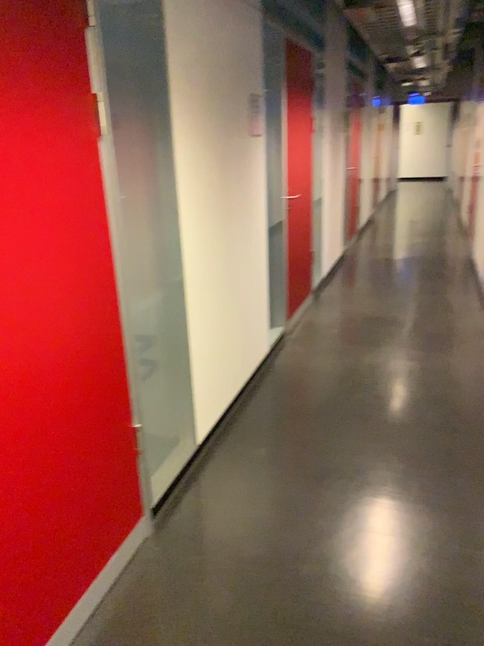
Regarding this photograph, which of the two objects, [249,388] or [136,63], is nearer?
[136,63]

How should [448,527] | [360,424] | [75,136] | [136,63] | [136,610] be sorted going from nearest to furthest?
[75,136]
[136,610]
[136,63]
[448,527]
[360,424]

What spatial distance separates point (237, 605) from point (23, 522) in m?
0.77

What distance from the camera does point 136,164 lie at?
6.82 ft

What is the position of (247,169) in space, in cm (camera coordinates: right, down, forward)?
(4, -88, 320)

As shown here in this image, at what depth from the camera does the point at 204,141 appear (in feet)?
8.25

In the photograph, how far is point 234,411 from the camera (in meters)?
3.06

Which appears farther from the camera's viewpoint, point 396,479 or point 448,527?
point 396,479

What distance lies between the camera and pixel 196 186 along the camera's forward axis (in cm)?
246

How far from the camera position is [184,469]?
8.19ft

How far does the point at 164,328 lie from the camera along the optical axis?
7.75ft

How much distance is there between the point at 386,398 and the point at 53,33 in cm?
250

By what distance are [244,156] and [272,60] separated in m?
1.04

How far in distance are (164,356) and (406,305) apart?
304 centimetres

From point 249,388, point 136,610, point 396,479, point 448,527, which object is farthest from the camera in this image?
point 249,388

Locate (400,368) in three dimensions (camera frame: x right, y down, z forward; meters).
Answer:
(1.05, 0.34, 3.52)

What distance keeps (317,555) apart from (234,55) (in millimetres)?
2455

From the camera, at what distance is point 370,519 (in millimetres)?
2154

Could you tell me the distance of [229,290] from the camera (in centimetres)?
299

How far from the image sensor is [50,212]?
4.90ft

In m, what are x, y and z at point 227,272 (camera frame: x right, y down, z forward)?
(-0.08, -0.24, 2.94)

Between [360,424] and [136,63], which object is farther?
[360,424]

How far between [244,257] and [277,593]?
75.4 inches
